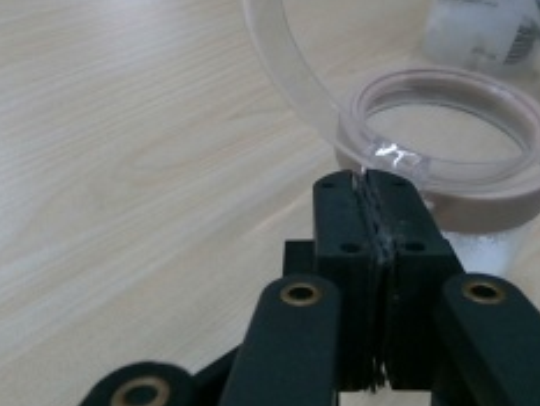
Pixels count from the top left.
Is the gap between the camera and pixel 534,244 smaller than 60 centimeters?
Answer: yes
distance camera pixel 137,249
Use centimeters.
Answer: 24.8 centimeters
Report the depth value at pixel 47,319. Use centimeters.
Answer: 22.2 centimeters
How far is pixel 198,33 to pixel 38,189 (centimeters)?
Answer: 19.4 centimeters
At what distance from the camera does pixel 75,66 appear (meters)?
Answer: 0.364 meters
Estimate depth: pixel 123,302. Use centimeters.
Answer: 22.8 centimeters
